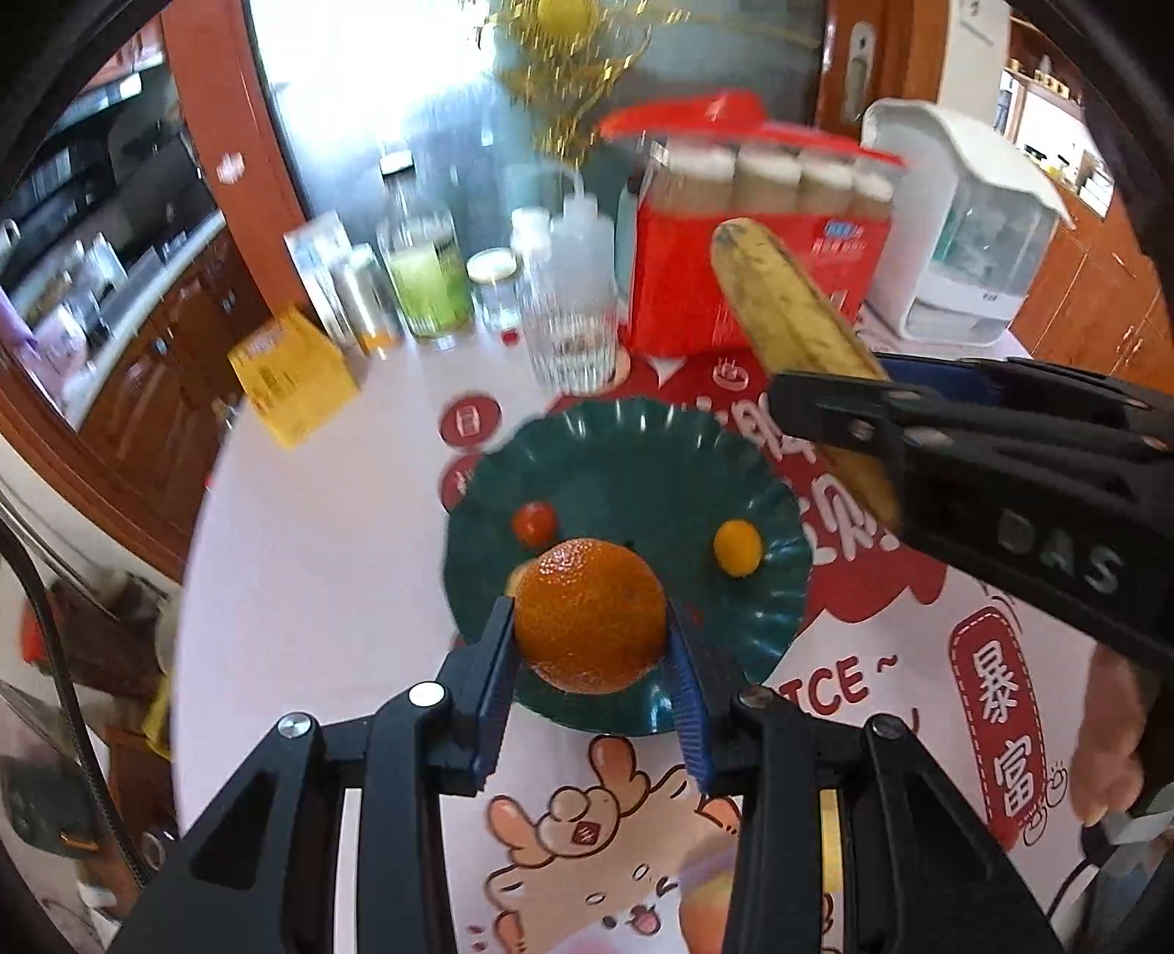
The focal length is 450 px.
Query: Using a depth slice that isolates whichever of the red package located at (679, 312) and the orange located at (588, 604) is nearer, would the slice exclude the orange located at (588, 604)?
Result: no
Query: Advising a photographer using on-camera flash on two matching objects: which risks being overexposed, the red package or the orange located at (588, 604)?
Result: the orange
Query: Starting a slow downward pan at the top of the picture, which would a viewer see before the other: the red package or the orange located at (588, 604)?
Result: the red package
